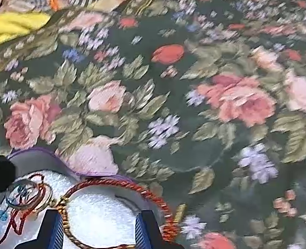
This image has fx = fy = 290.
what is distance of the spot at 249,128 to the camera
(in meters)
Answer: around 0.202 m
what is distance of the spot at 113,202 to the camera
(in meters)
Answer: around 0.161 m
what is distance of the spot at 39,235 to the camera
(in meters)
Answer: around 0.091 m
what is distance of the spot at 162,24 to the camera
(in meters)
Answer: around 0.313 m
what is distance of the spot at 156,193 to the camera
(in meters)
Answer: around 0.190 m
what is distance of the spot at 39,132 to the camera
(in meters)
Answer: around 0.215 m
